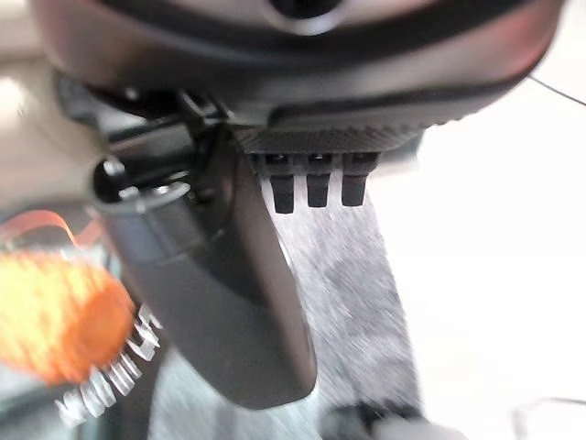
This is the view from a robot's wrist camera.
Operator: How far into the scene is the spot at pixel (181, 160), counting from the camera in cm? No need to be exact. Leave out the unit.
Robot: 6
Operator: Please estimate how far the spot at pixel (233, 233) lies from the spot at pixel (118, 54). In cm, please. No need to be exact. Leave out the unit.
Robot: 4
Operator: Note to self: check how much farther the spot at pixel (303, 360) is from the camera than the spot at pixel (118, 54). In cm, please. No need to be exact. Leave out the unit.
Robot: 6
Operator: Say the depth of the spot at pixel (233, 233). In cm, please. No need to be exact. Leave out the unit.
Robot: 7
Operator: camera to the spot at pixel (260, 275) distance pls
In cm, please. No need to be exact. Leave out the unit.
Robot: 8
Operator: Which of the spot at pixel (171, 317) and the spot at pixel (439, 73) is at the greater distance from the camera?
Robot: spot at pixel (171, 317)
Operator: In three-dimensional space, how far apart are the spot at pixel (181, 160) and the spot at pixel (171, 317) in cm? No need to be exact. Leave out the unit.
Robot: 4
